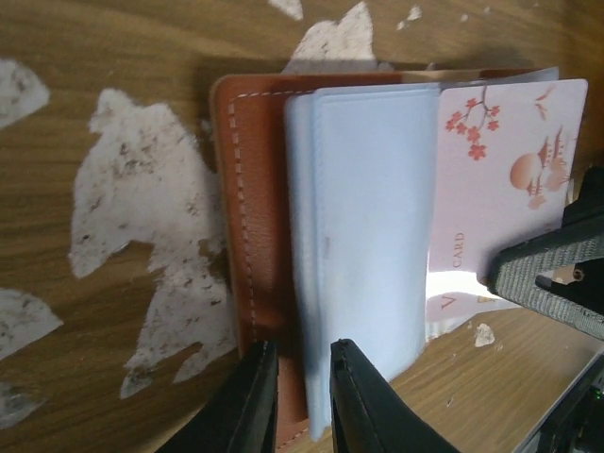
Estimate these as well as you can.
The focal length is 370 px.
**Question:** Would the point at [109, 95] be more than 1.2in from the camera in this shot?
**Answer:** yes

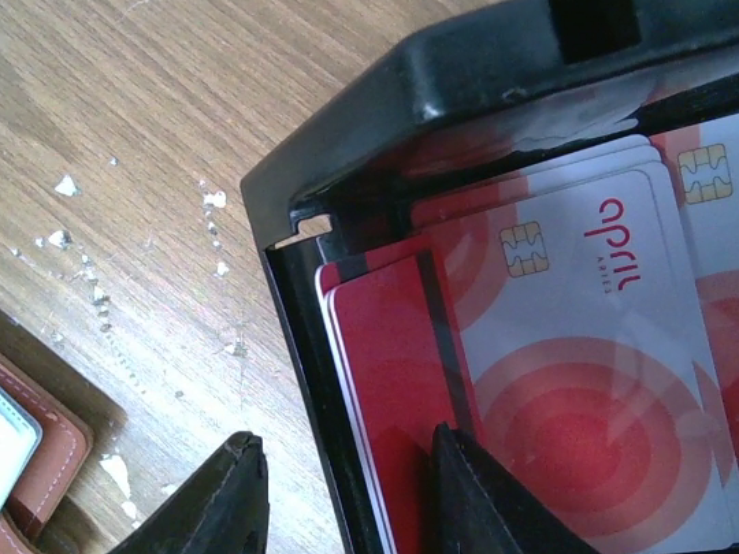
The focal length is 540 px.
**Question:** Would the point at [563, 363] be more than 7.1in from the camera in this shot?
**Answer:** no

